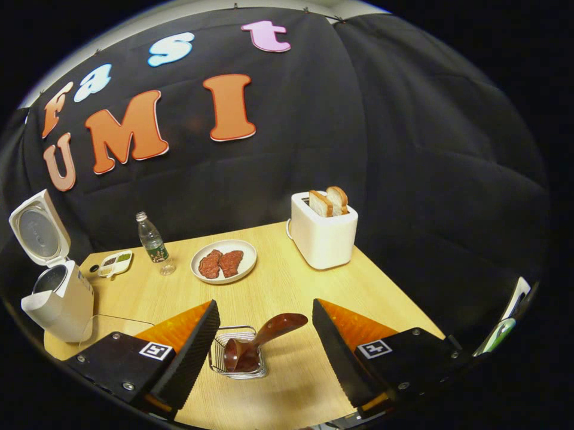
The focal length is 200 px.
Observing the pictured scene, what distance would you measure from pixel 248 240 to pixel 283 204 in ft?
0.732

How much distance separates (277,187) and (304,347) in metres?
0.613

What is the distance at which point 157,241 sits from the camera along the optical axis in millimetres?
446

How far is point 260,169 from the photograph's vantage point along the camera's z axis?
686 mm

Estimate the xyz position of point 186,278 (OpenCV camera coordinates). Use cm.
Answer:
(-28.7, 21.0, 47.6)

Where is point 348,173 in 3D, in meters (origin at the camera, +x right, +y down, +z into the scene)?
(0.269, -0.203, 0.787)

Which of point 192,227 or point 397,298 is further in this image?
point 192,227

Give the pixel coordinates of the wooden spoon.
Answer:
(256,343)

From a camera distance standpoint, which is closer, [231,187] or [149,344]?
[149,344]

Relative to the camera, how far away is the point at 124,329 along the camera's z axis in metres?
0.252

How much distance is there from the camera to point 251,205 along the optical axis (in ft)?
2.420

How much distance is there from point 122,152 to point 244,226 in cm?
61.4

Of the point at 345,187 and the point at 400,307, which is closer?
the point at 400,307

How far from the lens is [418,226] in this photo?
23.92 inches

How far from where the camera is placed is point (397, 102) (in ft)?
1.662

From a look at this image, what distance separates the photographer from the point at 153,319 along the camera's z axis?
12.21 inches

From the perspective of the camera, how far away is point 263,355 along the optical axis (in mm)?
254

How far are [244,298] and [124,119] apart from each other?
80.0 cm
